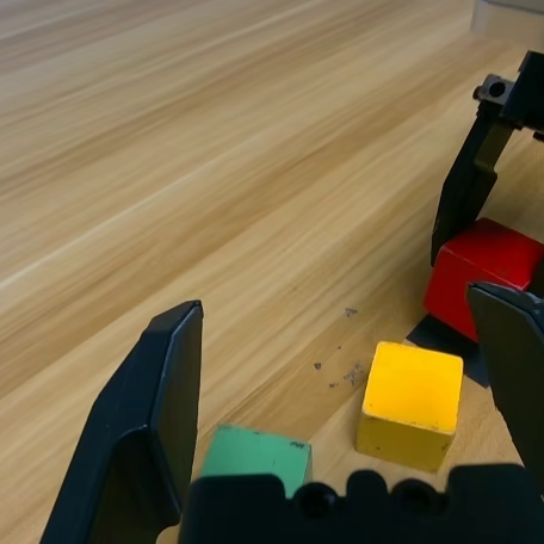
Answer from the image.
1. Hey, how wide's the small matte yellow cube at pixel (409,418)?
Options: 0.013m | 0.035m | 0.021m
0.035m
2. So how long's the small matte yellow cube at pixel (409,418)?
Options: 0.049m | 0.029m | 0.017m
0.049m
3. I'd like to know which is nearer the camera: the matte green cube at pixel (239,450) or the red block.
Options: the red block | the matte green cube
the matte green cube
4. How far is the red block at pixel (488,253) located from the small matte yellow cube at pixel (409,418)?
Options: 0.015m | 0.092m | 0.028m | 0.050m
0.092m
